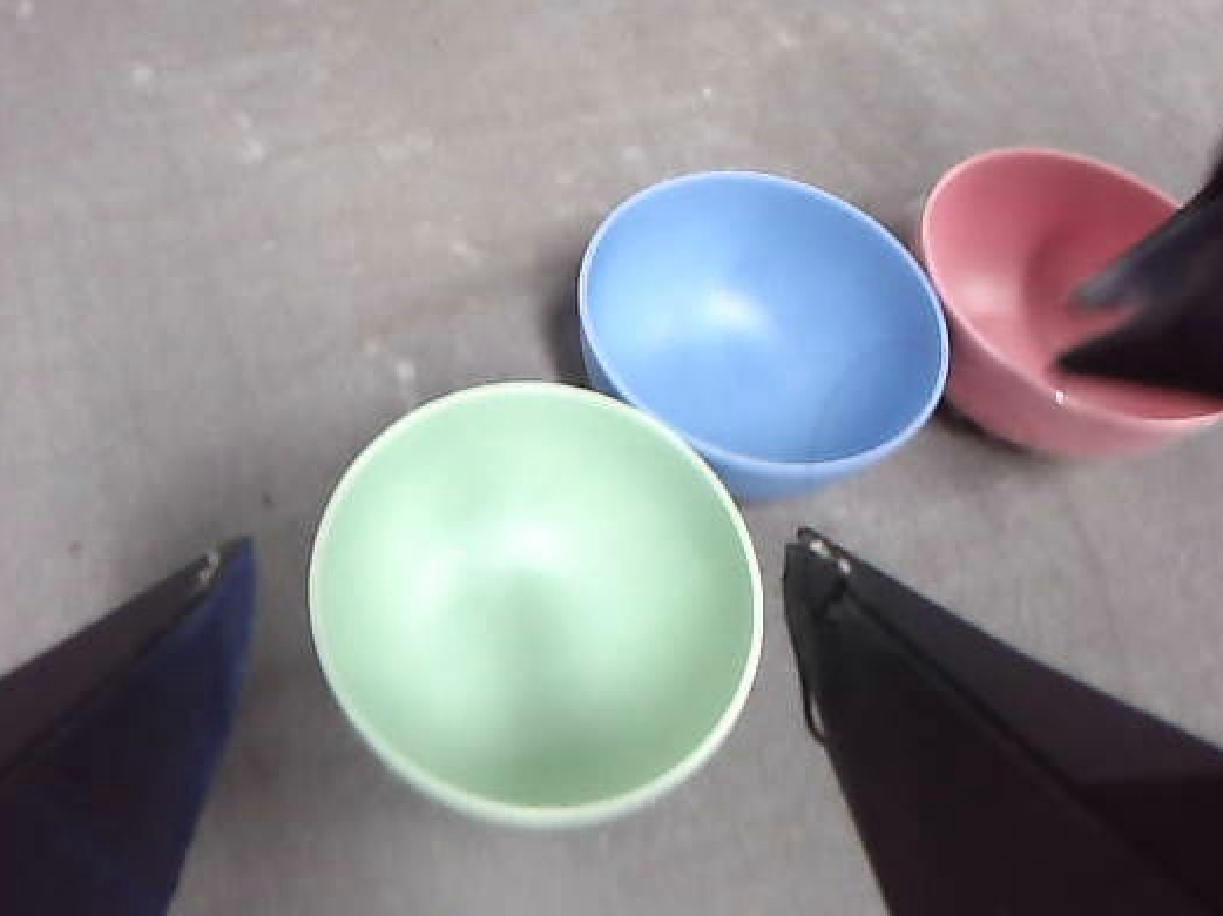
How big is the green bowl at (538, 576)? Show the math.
Physical size ≈ 14.6 cm
Edges: (311, 603), (759, 603)
Size in the image = 759 - 311 = 448 px
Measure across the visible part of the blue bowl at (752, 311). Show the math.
Physical size ≈ 14.9 cm
Edges: (615, 210), (906, 436)
Size in the image = √((906 - 615)² + (436 - 210)²) = 368 px
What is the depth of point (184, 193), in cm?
53.0
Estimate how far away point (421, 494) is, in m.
0.398
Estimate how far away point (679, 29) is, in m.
0.638
